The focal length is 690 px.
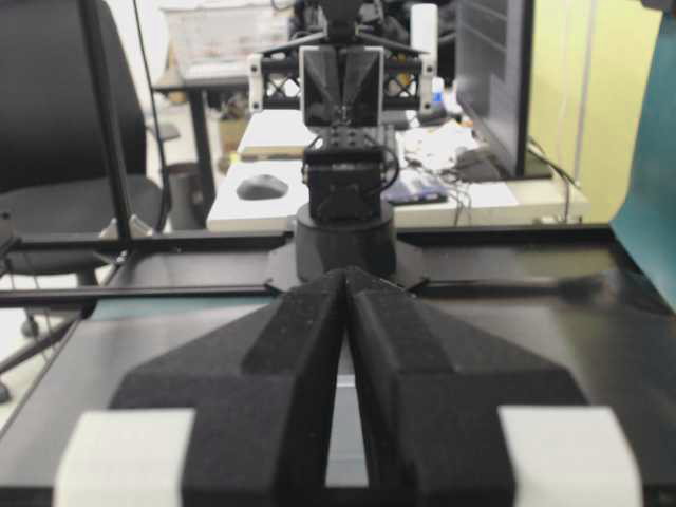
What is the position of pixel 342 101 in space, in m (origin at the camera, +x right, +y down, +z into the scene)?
(0.008, -0.139, 0.592)

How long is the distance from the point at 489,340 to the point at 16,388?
1.967 m

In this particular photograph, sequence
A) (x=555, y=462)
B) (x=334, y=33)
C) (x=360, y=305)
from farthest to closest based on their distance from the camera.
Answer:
(x=334, y=33)
(x=360, y=305)
(x=555, y=462)

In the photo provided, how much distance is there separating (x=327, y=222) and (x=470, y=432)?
2.137 ft

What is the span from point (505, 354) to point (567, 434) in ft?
0.055

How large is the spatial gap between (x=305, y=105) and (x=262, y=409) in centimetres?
54.7

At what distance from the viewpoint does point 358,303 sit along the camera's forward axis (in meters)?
0.126

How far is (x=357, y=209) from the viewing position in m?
0.715

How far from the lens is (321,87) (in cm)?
58.3

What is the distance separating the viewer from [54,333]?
1.952 meters

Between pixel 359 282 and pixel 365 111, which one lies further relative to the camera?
pixel 365 111

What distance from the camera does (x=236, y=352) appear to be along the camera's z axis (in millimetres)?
93

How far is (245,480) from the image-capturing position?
76 mm

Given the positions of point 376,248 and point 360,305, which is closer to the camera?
point 360,305

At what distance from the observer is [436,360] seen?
0.090m

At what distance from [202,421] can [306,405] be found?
1.9 centimetres

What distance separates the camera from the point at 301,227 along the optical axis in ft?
2.442

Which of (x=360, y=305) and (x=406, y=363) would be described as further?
(x=360, y=305)

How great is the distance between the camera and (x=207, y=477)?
0.076 meters

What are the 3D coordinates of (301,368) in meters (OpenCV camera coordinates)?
(-0.004, 0.013, 0.088)

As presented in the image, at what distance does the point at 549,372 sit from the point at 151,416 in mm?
48

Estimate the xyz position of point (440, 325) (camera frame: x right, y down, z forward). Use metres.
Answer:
(0.017, 0.010, 0.106)

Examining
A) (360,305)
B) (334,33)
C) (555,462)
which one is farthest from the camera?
(334,33)
